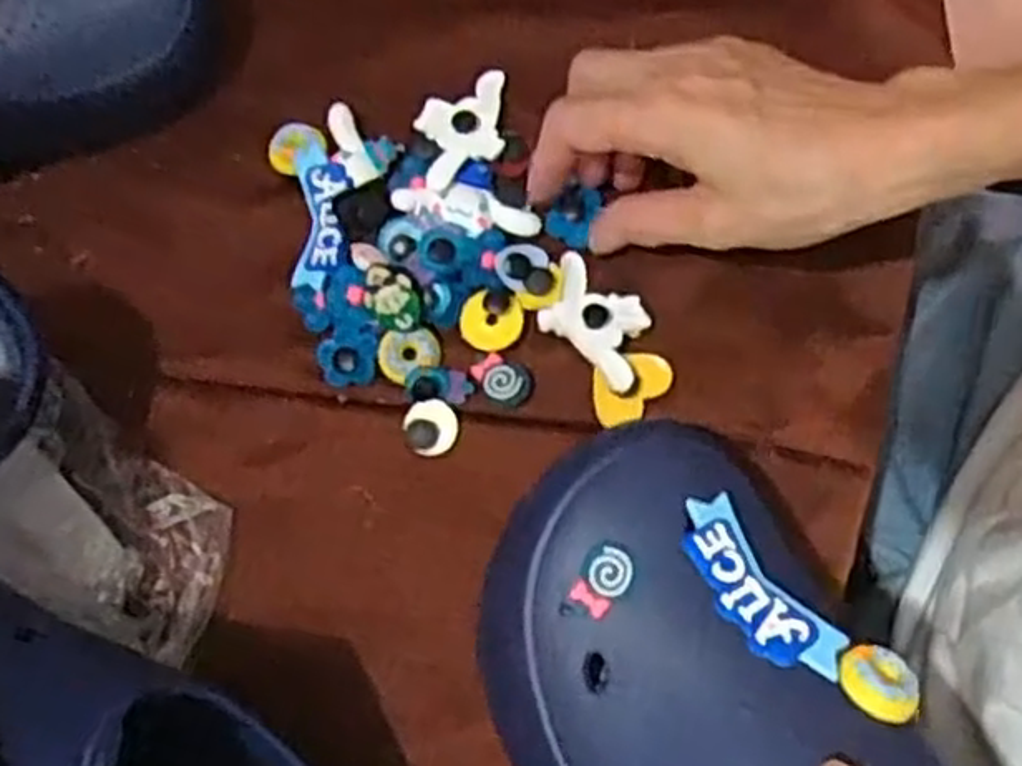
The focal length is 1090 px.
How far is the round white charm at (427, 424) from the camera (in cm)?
41.8
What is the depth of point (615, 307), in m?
0.412
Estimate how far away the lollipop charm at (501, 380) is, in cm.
42.1
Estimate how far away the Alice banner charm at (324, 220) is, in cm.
43.8
